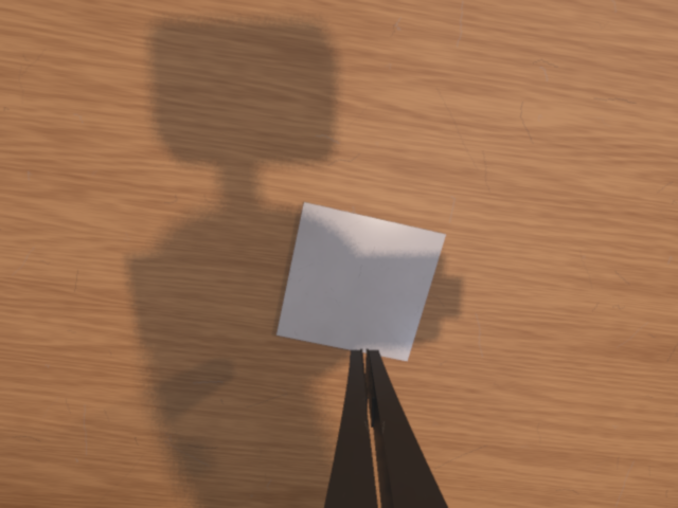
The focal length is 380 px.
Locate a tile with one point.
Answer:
(358, 282)

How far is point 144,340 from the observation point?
0.578ft

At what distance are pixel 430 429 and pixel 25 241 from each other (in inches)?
7.98

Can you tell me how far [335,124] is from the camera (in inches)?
6.06

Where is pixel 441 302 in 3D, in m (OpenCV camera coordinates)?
(0.046, 0.022, 0.174)

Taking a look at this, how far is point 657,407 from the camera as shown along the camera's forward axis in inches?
7.48

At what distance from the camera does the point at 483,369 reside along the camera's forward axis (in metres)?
0.183

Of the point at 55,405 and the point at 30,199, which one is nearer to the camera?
the point at 30,199

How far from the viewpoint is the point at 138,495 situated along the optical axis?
198 millimetres

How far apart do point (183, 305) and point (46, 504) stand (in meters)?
0.136

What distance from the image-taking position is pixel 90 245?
0.164m

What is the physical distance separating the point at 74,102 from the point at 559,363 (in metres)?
0.238

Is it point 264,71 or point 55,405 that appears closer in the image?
point 264,71

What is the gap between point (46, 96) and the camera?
0.149 metres

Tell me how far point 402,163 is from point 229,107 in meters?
0.072

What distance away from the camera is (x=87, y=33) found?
5.67 inches

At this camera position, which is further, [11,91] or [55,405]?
[55,405]

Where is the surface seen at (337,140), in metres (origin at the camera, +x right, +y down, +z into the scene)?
(-0.001, -0.046, 0.155)
